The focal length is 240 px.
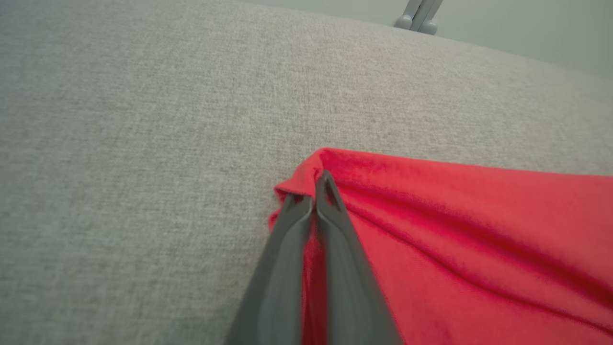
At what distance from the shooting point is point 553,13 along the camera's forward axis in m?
0.515

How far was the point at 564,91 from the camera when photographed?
204 millimetres

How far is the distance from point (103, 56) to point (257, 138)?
0.334 ft

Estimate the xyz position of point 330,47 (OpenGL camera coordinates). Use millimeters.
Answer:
(17, 84, -167)

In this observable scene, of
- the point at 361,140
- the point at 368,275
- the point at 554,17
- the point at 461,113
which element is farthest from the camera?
the point at 554,17

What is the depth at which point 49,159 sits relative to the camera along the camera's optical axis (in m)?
0.088

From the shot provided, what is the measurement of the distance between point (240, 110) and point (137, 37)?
0.088m

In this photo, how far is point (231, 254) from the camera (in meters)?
0.081

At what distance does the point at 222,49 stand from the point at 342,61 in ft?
0.253

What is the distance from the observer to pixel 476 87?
171mm

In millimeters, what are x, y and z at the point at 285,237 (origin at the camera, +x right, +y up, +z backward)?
(-6, -22, -69)

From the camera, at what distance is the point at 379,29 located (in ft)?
0.655

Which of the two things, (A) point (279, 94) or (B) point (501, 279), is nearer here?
(B) point (501, 279)

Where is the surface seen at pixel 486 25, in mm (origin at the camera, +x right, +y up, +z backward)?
(443, 344, -554)

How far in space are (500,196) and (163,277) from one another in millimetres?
143

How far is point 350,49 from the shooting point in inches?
6.70

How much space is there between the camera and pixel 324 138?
11.5 centimetres

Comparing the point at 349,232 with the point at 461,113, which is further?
the point at 461,113

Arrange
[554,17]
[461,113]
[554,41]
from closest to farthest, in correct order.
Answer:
[461,113], [554,17], [554,41]

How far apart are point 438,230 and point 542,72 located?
248mm

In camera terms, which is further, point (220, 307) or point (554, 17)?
point (554, 17)

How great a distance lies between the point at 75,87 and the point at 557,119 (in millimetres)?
307

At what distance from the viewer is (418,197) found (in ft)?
0.326
